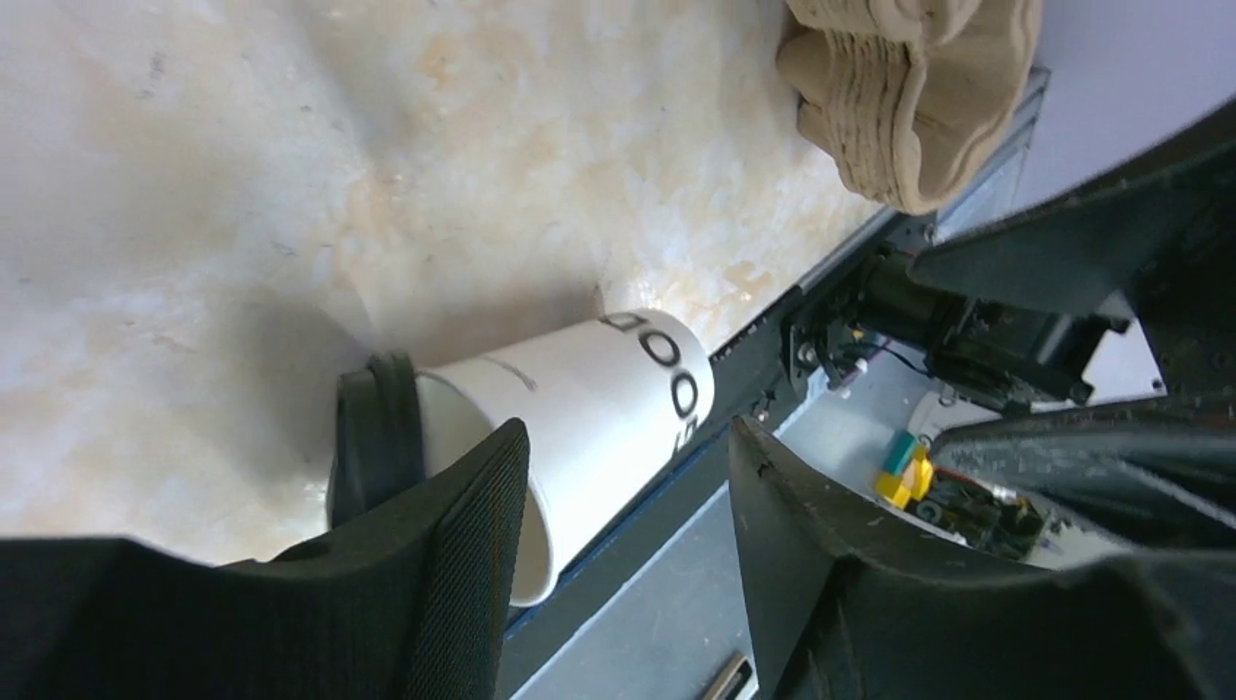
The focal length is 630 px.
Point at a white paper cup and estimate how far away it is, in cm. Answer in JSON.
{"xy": [607, 387], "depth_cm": 21.7}
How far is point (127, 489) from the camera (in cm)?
18.0
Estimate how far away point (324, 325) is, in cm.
20.1
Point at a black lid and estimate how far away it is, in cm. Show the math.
Pixel: (379, 441)
Opposite edges: (335, 440), (423, 440)
Size in pixels = 423 - 335 = 88 px
Physical size: about 2.3 cm
Distance = focal length * physical size / size in pixels = 630 * 2.3 / 88 = 16.5 cm
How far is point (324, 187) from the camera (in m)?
0.183
